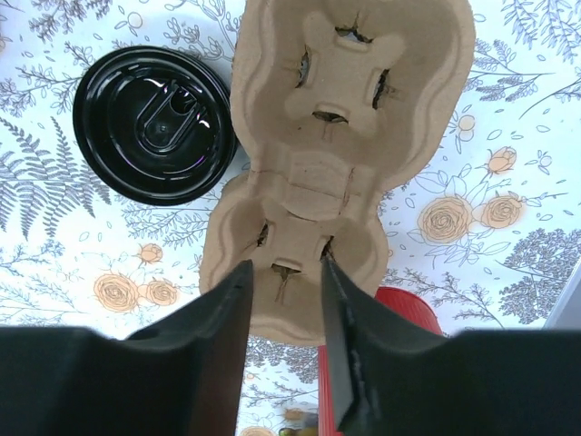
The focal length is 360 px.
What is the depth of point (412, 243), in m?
0.276
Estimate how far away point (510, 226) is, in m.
0.266
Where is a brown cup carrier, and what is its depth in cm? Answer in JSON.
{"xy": [348, 85], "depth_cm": 19.9}
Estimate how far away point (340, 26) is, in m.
0.187
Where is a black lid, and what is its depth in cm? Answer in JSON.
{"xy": [154, 131], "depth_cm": 21.5}
